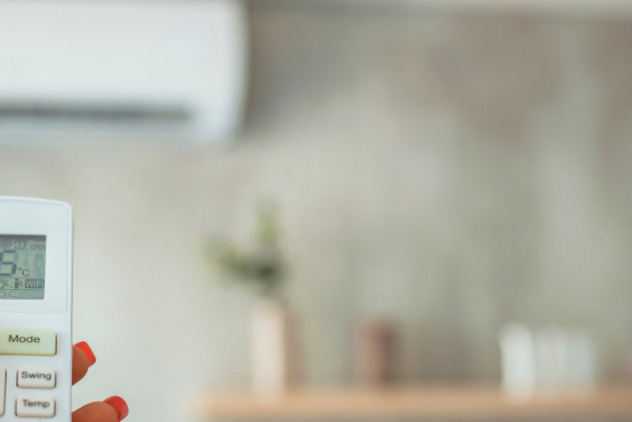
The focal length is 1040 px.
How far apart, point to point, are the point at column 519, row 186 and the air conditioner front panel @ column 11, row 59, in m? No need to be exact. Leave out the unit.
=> 1.0
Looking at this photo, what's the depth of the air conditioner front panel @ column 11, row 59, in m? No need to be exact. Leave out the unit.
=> 1.8
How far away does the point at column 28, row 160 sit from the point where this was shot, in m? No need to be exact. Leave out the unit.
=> 1.9
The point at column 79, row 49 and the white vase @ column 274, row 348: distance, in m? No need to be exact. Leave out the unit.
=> 0.6
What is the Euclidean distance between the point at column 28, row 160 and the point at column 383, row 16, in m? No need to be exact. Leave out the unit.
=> 0.7
